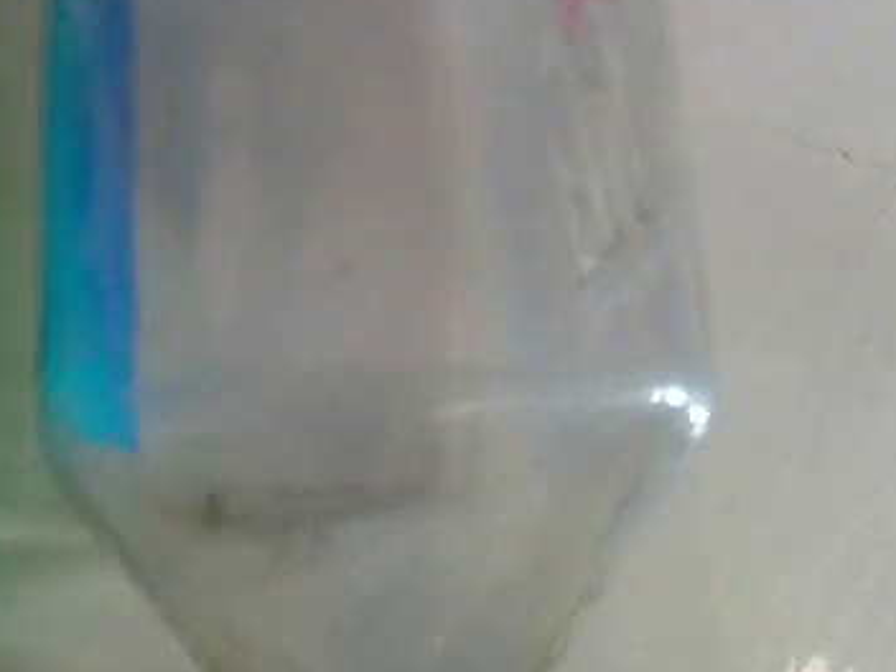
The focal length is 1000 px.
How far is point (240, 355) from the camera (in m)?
0.122
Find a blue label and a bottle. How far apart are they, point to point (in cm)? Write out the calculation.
Blue label: at (92, 138), depth ≈ 12.9 cm
Bottle: at (375, 372), depth ≈ 12.1 cm
Difference in the image plane ≈ 4.7 cm
Depth difference = 12.9 − 12.1 = 0.8 cm
Straight-line distance = √(difference in the image plane² + depth difference²) = √(4.7² + 0.8²) = 4.8 cm
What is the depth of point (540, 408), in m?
0.121
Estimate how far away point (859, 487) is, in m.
0.125
